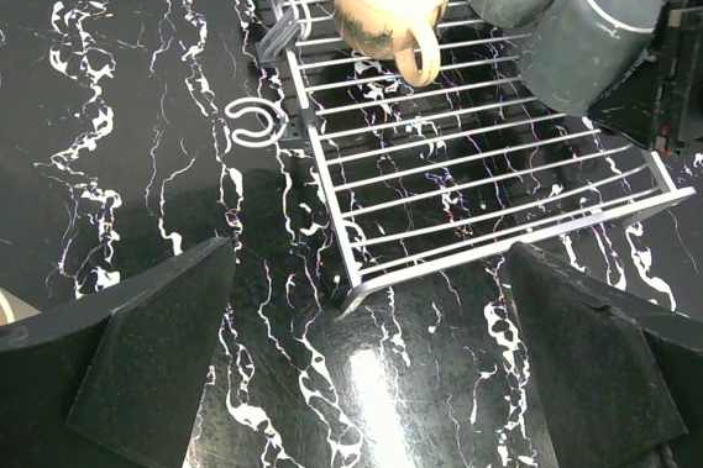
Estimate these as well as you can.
Q: Which way do you shift the gripper sideways to narrow the gap between it and the beige cup near (1, 308)?
A: left
Q: Advancing 3 in: do the gripper fingertips stop short of the beige cup near (1, 308)?
A: nope
